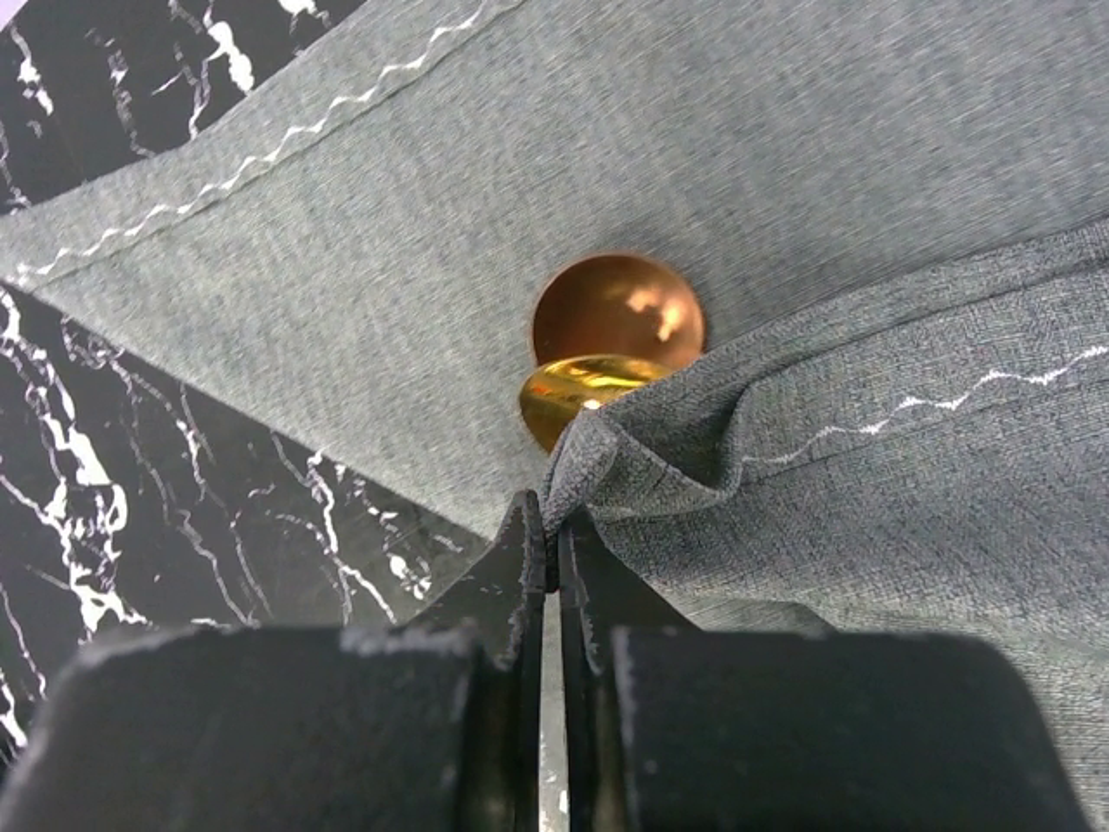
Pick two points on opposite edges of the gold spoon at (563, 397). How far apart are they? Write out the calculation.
Physical size ~ 3.6 cm
Edge pixels: (525, 422), (626, 356)
Size in pixels = sqrt((626 - 525)**2 + (422 - 356)**2) = 121 px
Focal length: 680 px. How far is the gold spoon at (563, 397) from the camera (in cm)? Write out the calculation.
Distance from the camera = focal length * physical size / size in pixels = 680 * 3.6 / 121 = 20.2 cm
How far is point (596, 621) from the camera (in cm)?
8.0
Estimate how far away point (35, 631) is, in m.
0.331
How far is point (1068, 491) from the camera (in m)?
0.168
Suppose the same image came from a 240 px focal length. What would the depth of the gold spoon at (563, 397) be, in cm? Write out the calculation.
Distance from the camera = focal length * physical size / size in pixels = 240 * 3.6 / 121 = 7.1 cm
